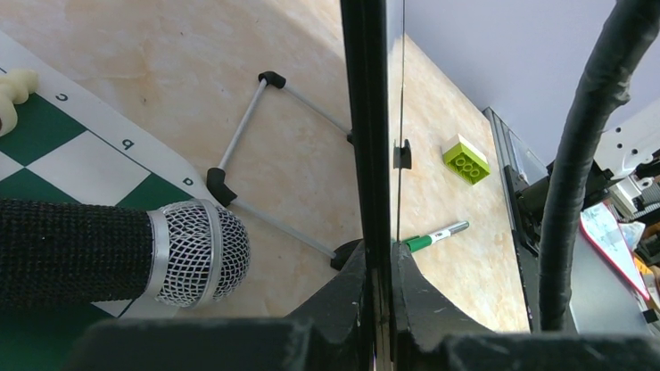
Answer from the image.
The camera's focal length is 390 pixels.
<question>Once the picture is rotated 180 degrees, which would have the larger top-origin y pixel value, the pawn or the microphone?</question>
<answer>the pawn</answer>
<question>When packing items in order from the camera's right side to its left side, would the gripper be packed before the pawn?</question>
<answer>yes</answer>
<question>From the camera's view, which way, right or left, would the gripper need to slide to meet the pawn?</question>
<answer>left</answer>
<question>To line up the gripper with the microphone, which way, right or left, should the gripper be moved in the camera's view?</question>
<answer>left</answer>
<question>Which half of the picture (left or right) would you mask so that the microphone disappears?</question>
<answer>left</answer>
<question>If the photo were read like a map with north at the top, which of the microphone or the pawn would be further north?</question>
<answer>the pawn</answer>
